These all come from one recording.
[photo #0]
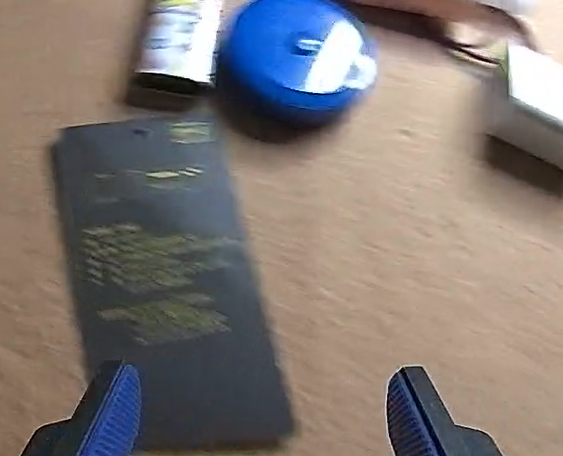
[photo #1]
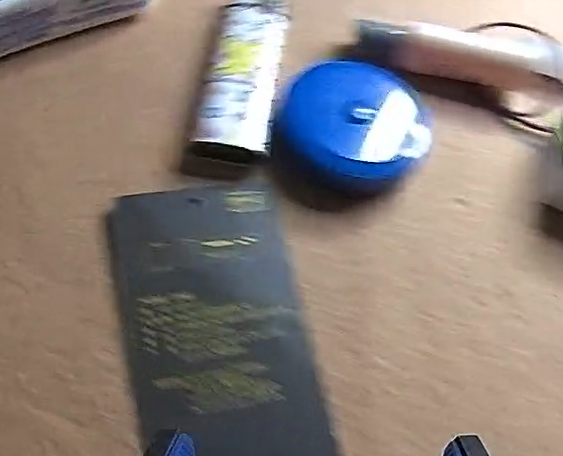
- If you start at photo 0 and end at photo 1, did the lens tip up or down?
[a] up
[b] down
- [a] up
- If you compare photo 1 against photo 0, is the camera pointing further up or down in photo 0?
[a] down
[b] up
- [a] down
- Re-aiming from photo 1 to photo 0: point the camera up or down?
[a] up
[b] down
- [b] down
